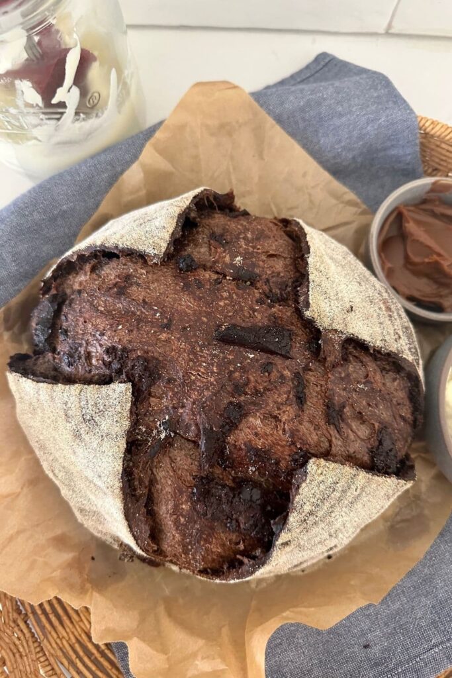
How wide must the gripper open to fit around the round loaf of chocolate sourdough bread located at column 218, row 388? Use millimetres. Number only.
Answer:
210
Tell me how far into the scene the round loaf of chocolate sourdough bread located at column 218, row 388 sits, measured from the camera. Use millimetres. Number only.
Answer:
380
